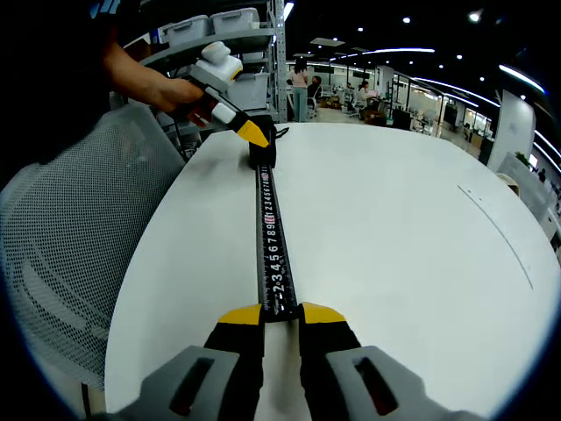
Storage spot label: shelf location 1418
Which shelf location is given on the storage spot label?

Shelf location 1418

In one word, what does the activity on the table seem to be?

Measuring

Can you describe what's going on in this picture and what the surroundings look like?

Two grippers with yellow tips are at a white table, one in front and one held by a person at the far left, with a black tape measure stretched out between them. Behind the table is a large office-like room with a dark ceiling, bright strip lights and a few people. Gray shelves with plastic bins stand at the upper left.

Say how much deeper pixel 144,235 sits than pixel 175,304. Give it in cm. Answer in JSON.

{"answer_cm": 6.4}

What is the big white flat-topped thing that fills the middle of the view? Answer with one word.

Table

